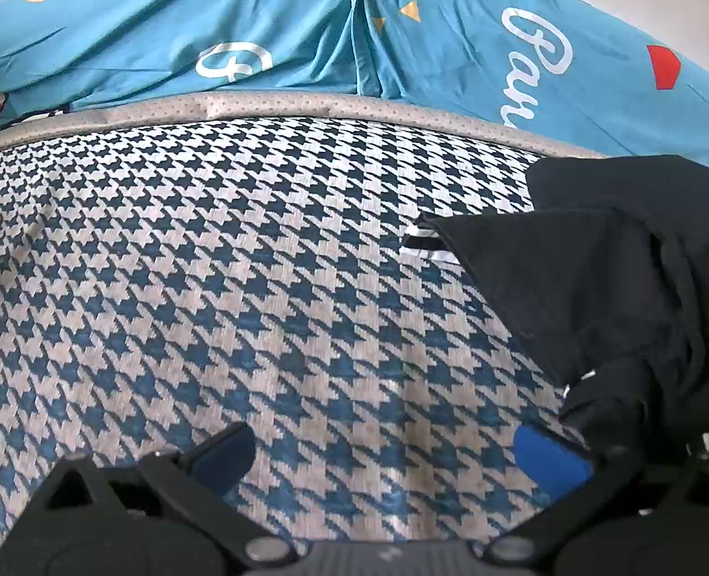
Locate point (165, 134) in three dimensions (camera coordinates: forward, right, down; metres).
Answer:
(0.318, -0.164, -0.135)

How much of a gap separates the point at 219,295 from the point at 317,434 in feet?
0.304

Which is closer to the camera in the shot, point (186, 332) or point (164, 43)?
point (186, 332)

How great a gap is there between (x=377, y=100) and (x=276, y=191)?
0.477 ft

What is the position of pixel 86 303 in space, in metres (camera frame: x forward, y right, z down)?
(0.205, -0.156, 0.005)

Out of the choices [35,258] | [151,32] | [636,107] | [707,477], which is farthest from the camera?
[636,107]

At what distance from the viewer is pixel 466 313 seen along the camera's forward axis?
0.224 meters

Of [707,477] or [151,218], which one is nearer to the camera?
[707,477]

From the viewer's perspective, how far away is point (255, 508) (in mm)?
149

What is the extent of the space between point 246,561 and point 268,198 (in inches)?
9.38

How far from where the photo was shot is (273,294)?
21.8 cm

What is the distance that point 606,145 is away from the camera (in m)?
0.376

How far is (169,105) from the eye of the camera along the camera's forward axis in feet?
1.096

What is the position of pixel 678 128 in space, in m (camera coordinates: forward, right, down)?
(0.359, 0.377, -0.205)

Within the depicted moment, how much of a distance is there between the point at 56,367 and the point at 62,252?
8.9cm

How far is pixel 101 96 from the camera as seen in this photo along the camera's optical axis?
0.334 metres

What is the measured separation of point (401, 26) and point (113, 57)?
27.8cm

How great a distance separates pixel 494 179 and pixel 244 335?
225 mm

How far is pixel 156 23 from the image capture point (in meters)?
0.305

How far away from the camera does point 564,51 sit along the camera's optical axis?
12.89 inches

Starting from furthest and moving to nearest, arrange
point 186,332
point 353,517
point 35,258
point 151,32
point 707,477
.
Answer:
point 151,32
point 35,258
point 186,332
point 353,517
point 707,477

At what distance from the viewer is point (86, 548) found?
0.159 ft

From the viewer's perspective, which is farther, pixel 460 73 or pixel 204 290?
pixel 460 73
